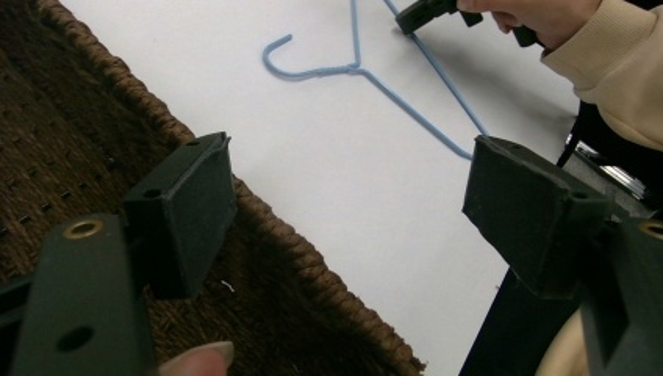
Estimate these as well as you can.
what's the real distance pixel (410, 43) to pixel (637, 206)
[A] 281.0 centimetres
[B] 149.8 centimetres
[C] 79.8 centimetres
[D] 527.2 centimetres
B

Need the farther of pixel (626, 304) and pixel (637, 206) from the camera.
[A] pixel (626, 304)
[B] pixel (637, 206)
B

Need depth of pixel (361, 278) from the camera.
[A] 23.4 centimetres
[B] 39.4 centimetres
A

